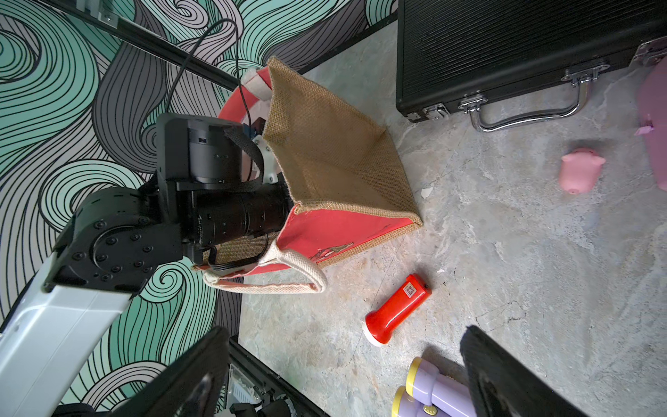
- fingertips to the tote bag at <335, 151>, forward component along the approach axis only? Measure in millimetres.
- 261 mm
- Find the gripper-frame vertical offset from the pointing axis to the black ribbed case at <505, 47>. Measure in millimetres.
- up: 120 mm
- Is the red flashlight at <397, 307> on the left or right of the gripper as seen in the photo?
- right
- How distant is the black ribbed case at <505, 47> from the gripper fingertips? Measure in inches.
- 13.3 in
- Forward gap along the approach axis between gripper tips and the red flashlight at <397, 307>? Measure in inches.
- 7.3 in
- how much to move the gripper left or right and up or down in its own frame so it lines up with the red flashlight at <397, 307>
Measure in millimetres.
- right: 83 mm, down: 191 mm
